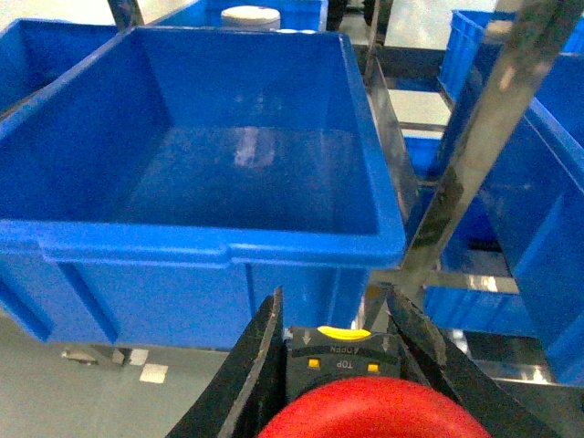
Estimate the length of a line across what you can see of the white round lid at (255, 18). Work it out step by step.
Actual size: about 14.1 cm
Opposite edges: (222, 18), (280, 18)
Size in the image = 280 - 222 = 58 px
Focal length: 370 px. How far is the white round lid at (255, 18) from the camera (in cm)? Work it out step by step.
Depth = focal length * actual size / size in the image = 370 * 14.1 / 58 = 89.9 cm
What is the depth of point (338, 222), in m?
0.467
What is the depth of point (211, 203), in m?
0.543
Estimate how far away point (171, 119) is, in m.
0.693
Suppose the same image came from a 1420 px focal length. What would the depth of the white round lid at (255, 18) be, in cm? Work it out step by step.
Depth = focal length * actual size / size in the image = 1420 * 14.1 / 58 = 345.2 cm
